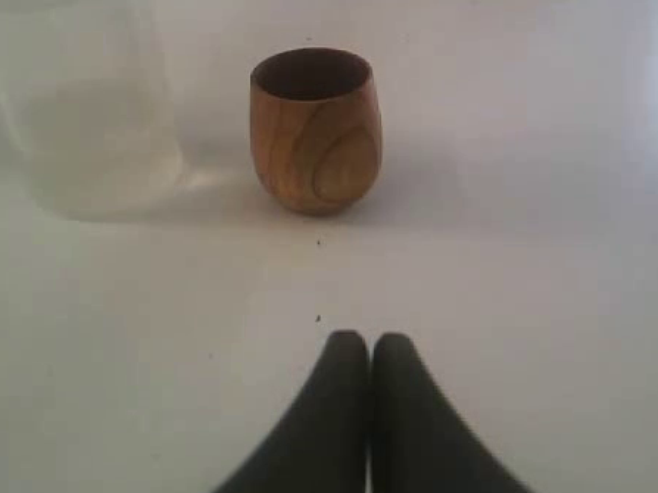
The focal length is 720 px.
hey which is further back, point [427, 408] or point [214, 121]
point [214, 121]
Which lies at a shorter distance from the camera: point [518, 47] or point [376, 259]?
point [376, 259]
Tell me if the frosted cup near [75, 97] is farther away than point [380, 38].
no
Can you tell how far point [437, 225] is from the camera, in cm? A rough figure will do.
45 centimetres
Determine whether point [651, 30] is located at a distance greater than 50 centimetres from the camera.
yes
